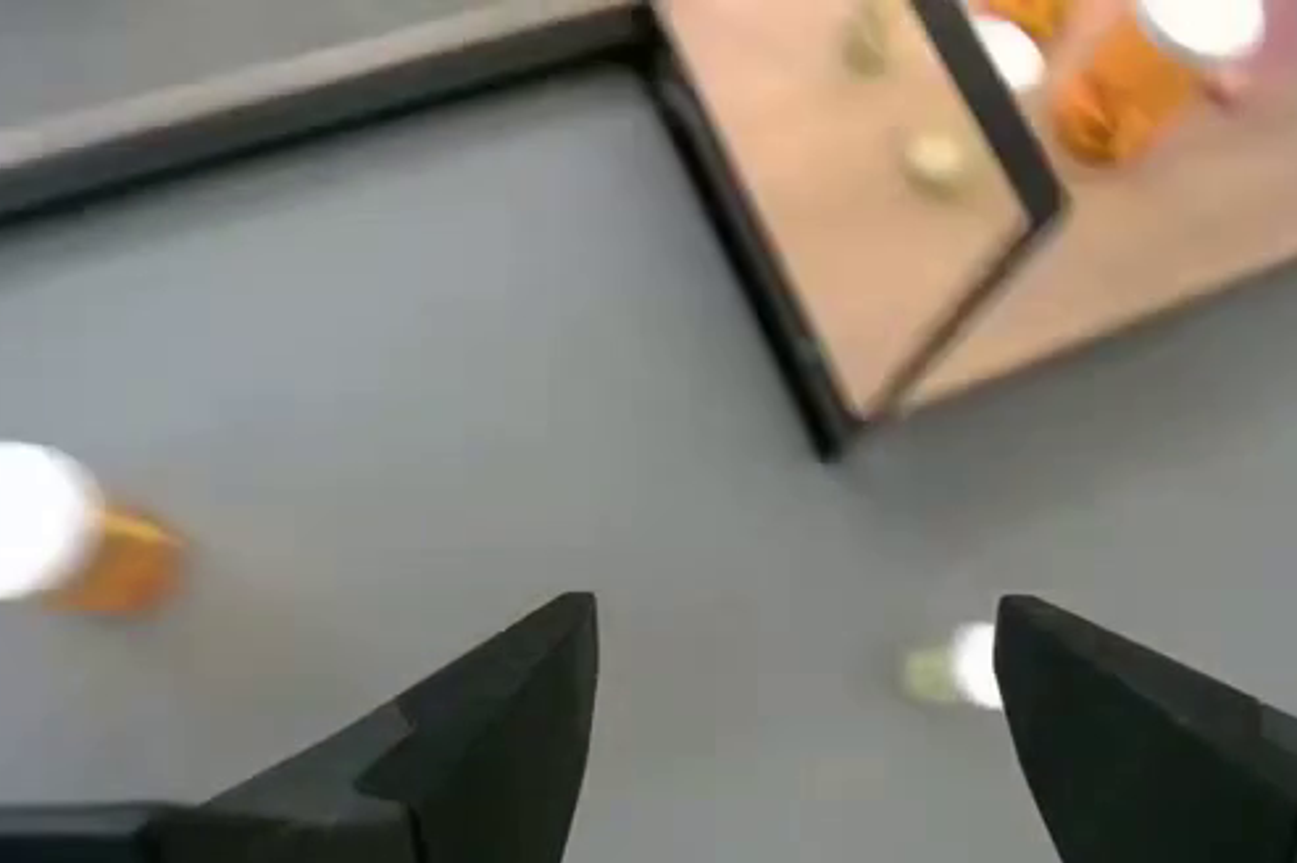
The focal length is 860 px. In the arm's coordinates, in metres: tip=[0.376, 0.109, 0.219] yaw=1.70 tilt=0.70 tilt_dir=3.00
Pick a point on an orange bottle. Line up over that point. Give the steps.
Orange bottle: at (32, 530)
Where the gripper would land: (625, 715)
Gap right in the image ≈ -0.171 m
Gap up in the image ≈ 0.043 m
Image right, in the arm's axes = (cos(yaw), sin(yaw)) = (cos(1.70), sin(1.70)) = (-0.129, 0.992)
Image up, in the arm's axes = (-sin(yaw), cos(yaw)) = (-0.992, -0.129)
Move = gap right × image right + gap up × image up = -0.171 × (-0.129, 0.992) + 0.043 × (-0.992, -0.129) = (-0.021, -0.175) m
New position = tip + move = (0.376, 0.109) + (-0.021, -0.175) = (0.355, -0.066) m
Length of the move = √((-0.021)² + (-0.175)²) = 0.176 m
Lined up already (within 0.02 m)? 0.176 ≥ 0.02, so no
